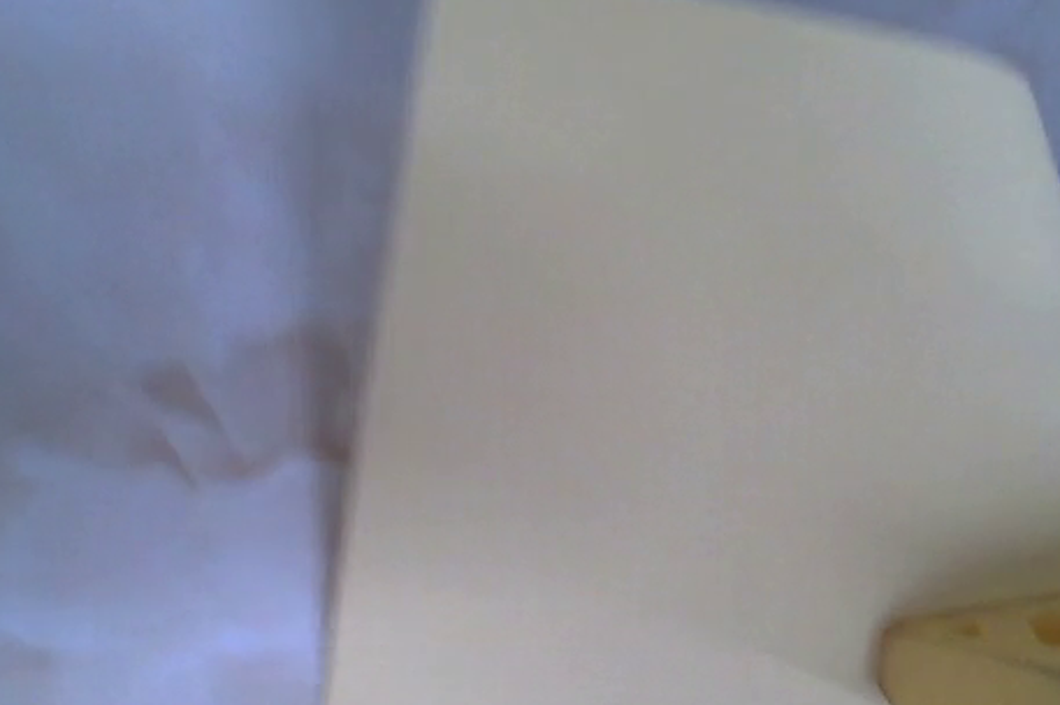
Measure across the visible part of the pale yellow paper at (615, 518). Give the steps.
Physical span ~ 13.0 cm
Edges: (354, 477), (1056, 588)
Apparent span = sqrt((1056 - 354)**2 + (588 - 477)**2) = 711 px
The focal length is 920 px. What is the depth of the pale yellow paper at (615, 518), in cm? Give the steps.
Depth = focal length * physical span / apparent span = 920 * 13.0 / 711 = 16.8 cm
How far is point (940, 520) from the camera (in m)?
0.163
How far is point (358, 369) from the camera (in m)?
0.173
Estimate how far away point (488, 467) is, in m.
0.164
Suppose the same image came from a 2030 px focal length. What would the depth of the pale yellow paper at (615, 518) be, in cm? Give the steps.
Depth = focal length * physical span / apparent span = 2030 * 13.0 / 711 = 37.1 cm
